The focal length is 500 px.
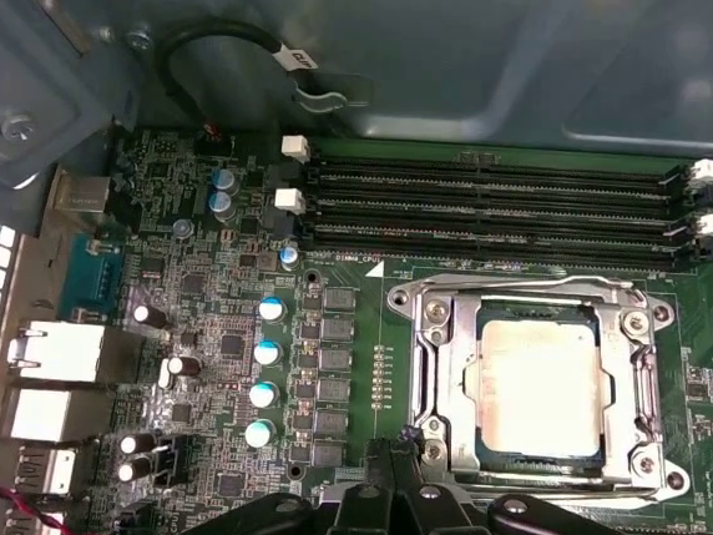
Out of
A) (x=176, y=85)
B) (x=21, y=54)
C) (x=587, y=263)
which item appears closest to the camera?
(x=21, y=54)

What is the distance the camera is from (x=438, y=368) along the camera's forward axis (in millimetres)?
168

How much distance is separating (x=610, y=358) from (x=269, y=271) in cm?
12.2

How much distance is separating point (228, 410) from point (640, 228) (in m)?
0.163

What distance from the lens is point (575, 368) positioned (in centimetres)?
16.5

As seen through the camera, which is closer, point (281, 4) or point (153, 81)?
point (281, 4)

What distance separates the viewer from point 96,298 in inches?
6.82

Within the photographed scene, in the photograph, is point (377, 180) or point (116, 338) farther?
point (377, 180)

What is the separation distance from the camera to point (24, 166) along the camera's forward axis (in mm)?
135

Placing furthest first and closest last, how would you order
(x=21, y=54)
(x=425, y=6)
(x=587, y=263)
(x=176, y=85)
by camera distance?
(x=587, y=263) → (x=176, y=85) → (x=425, y=6) → (x=21, y=54)

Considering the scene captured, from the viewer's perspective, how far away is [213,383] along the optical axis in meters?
0.172

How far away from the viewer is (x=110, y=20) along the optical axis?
0.439ft

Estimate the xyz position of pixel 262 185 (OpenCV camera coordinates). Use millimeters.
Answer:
(-36, -32, 190)

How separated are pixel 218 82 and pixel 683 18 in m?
0.138

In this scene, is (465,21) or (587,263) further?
(587,263)

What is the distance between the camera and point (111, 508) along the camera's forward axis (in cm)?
16.2

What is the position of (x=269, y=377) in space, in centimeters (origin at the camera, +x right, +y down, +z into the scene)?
(-3.0, 3.8, 17.2)

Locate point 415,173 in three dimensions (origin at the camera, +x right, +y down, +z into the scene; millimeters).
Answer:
(22, -35, 187)

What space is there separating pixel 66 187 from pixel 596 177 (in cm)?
19.0

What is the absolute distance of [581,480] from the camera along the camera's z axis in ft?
0.523

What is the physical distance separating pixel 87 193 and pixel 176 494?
0.104 m

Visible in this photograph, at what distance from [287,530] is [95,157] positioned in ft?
0.494

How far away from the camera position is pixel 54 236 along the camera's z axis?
0.161 meters
